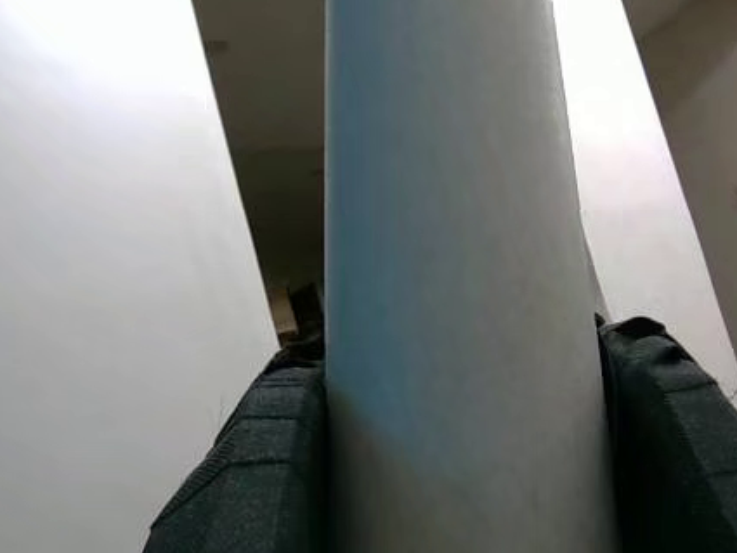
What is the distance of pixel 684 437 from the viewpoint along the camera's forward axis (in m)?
0.07

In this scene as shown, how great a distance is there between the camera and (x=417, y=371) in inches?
3.09

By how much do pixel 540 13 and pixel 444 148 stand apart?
0.03 meters

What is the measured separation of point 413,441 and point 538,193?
1.30 inches

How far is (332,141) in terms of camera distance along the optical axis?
9.4 centimetres

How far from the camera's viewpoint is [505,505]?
7.3cm

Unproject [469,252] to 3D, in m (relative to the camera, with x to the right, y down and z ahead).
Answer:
(0.012, -0.003, 0.080)

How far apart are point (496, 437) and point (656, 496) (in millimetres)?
18

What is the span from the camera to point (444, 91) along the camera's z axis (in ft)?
0.28

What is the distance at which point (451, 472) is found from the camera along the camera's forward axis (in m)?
0.07

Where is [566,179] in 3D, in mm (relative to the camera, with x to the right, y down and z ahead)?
(25, -12, 88)

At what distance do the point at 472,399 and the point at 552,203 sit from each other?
0.087 feet

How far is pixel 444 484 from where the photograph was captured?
0.07 m

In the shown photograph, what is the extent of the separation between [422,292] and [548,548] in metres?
0.03

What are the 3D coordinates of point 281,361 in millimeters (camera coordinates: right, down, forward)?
(-11, 11, 93)

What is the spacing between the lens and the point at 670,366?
0.08 m

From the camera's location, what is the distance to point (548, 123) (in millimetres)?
88
